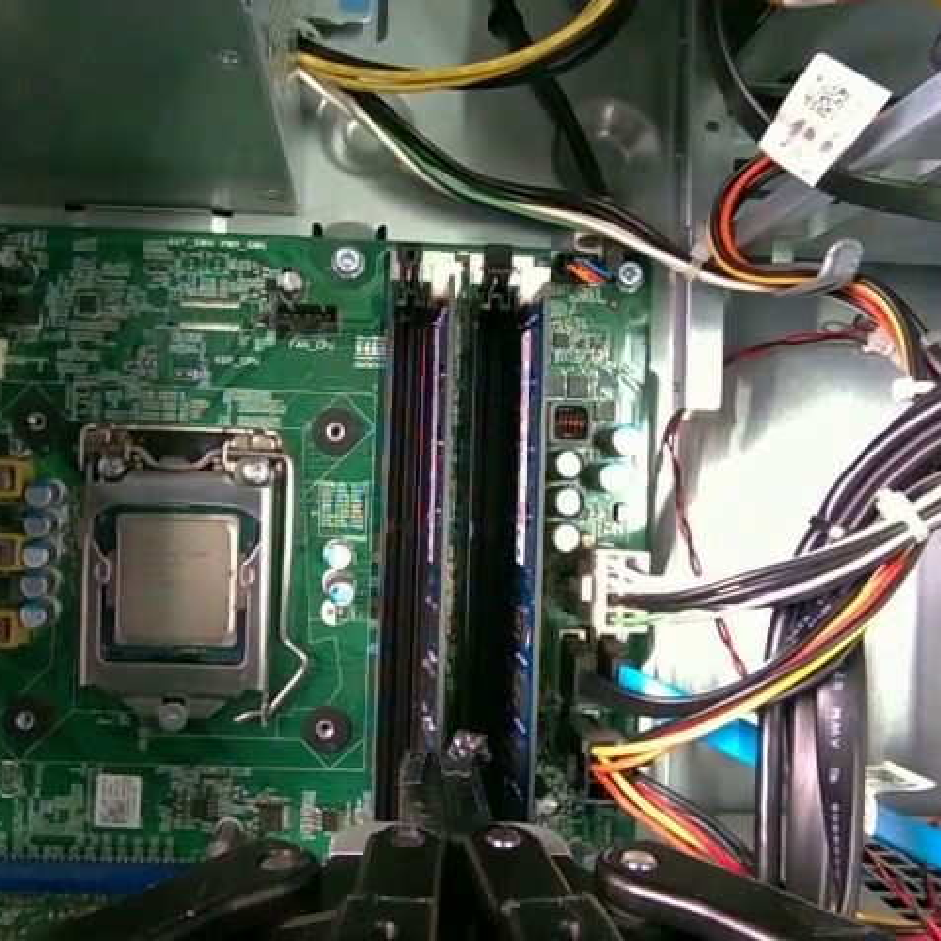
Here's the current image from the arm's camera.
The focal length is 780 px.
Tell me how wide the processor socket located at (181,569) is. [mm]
30 millimetres.

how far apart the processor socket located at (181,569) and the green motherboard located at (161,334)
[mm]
60 millimetres.

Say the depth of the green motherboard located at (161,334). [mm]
196 millimetres.

